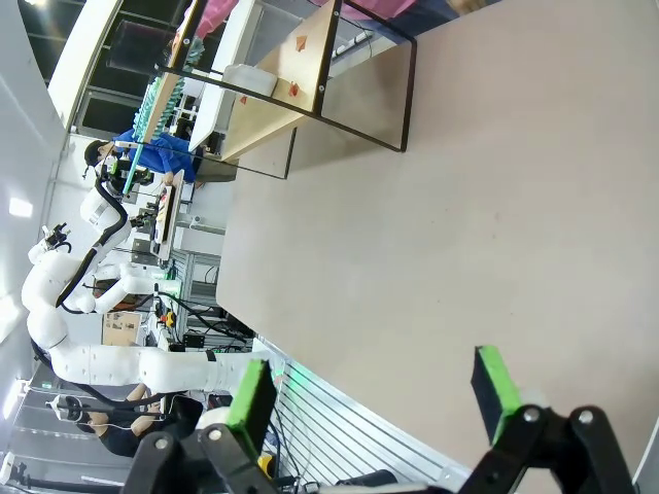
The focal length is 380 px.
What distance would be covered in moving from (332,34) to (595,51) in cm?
32.7

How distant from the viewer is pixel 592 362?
10.52 inches

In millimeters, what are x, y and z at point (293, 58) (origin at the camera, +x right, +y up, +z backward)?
(-44, 298, -505)

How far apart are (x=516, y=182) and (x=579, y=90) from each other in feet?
0.420

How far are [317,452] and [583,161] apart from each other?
80.2 cm

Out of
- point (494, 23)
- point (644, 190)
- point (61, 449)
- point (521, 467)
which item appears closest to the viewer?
point (521, 467)

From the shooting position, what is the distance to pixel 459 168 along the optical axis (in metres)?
0.435

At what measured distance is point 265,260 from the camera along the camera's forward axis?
876 mm

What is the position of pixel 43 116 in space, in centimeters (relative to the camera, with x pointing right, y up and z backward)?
(-298.4, 150.9, -300.4)

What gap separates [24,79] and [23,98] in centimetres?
19.4

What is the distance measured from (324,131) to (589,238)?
555mm

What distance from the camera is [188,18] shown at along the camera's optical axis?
35.6 cm

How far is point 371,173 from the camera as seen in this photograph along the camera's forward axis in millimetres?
583

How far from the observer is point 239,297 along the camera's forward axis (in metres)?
0.989

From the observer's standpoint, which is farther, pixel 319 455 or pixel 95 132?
pixel 95 132

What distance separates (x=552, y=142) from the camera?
32.7 cm

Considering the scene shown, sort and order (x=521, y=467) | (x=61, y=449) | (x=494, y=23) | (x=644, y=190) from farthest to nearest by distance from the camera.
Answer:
(x=61, y=449)
(x=494, y=23)
(x=644, y=190)
(x=521, y=467)

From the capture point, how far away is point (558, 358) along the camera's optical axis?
298 mm

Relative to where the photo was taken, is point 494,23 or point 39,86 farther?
point 39,86

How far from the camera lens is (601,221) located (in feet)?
0.911

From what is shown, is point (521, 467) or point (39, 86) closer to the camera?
point (521, 467)

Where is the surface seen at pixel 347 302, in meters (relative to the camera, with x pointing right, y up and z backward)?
(0.038, -0.070, -0.592)

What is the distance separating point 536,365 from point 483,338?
0.236 ft
